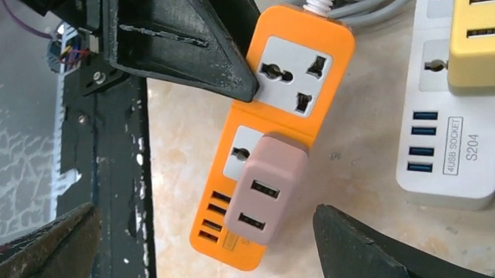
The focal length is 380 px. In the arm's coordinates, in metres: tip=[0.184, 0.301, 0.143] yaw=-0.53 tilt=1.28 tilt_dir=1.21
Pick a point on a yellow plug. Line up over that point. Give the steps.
Yellow plug: pixel (486, 0)
Where the gripper would land: (255, 231)
Offset right in the image ~ 0.120 m
Offset up in the image ~ 0.099 m
Image right, in the arm's axes = (cos(yaw), sin(yaw)) = (cos(-0.53), sin(-0.53)) = (0.863, -0.506)
Image up, in the arm's axes = (-sin(yaw), cos(yaw)) = (0.506, 0.863)
Move = offset right * image right + offset up * image up = 0.120 * (0.863, -0.506) + 0.099 * (0.506, 0.863) = (0.154, 0.025) m
Goal = tip + move = (0.184, 0.301) + (0.154, 0.025) = (0.338, 0.326) m
Length of the move = sqrt(0.154**2 + 0.025**2) = 0.156 m
Already lined up (within 0.02 m)? 0.156 >= 0.02, so no
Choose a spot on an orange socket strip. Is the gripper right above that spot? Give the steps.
Orange socket strip: pixel (288, 23)
Where the gripper would land: (255, 231)
Offset right in the image ~ 0.034 m
Offset up in the image ~ 0.093 m
Image right, in the arm's axes = (cos(yaw), sin(yaw)) = (cos(-0.53), sin(-0.53)) = (0.863, -0.506)
Image up, in the arm's axes = (-sin(yaw), cos(yaw)) = (0.506, 0.863)
Move = offset right * image right + offset up * image up = 0.034 * (0.863, -0.506) + 0.093 * (0.506, 0.863) = (0.076, 0.063) m
Goal = tip + move = (0.184, 0.301) + (0.076, 0.063) = (0.260, 0.364) m
Length of the move = sqrt(0.076**2 + 0.063**2) = 0.099 m
Lined up (within 0.02 m)? 0.099 >= 0.02, so no
